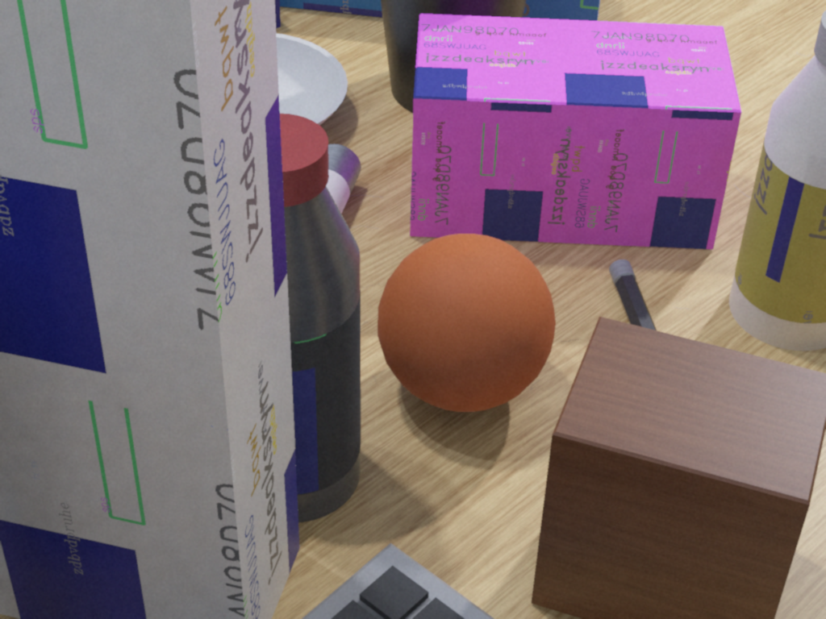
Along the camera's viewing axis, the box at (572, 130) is 23.8 inches out.
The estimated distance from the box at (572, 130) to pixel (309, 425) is 7.3 inches.
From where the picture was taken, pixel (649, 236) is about 25.2 inches away.
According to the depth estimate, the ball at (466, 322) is 20.6 inches from the camera.
